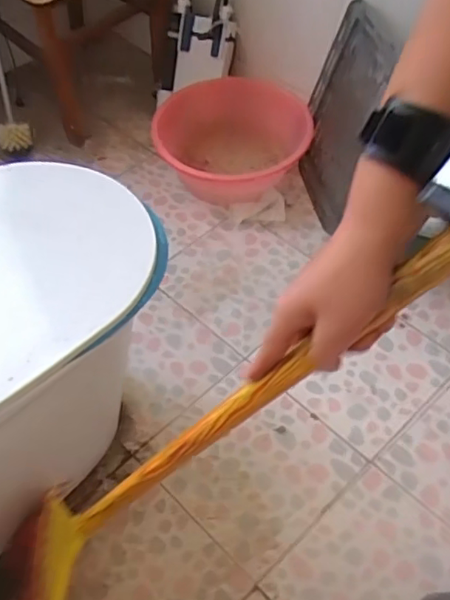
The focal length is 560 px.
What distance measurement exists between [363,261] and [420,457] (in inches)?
29.81

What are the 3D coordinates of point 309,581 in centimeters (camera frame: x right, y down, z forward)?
(13.4, 46.0, 88.8)

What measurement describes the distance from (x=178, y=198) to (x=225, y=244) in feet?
0.635

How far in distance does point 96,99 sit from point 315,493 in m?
1.272

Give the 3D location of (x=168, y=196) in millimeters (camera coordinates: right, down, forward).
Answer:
(-151, -255, 1435)

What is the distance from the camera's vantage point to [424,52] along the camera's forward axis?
361 mm

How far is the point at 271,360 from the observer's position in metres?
0.418

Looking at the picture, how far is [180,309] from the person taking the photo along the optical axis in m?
1.215

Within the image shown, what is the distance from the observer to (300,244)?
134.7cm

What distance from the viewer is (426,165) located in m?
0.352

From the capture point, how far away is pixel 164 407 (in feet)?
3.455

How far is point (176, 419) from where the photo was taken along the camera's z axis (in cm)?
102.9

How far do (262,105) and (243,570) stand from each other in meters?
1.124

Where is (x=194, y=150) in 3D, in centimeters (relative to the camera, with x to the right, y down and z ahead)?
(-9.0, -38.4, 150.6)

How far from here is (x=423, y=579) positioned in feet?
2.989

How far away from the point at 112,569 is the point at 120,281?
0.495 meters

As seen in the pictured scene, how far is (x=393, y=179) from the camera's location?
354 mm
